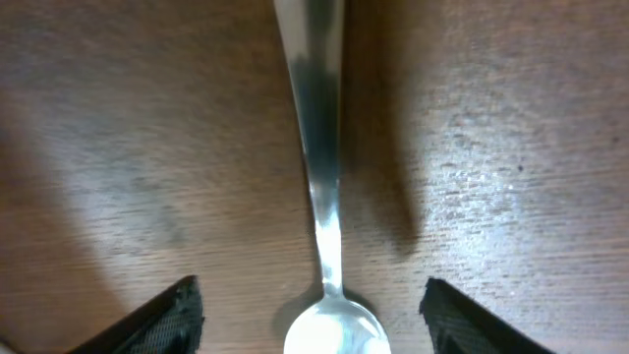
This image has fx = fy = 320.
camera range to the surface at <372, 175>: 87 millimeters
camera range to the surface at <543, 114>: 75 millimeters
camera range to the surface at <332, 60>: 69 millimeters
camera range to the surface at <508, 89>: 72 millimeters
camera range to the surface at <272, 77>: 73 millimeters
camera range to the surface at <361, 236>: 100 millimeters
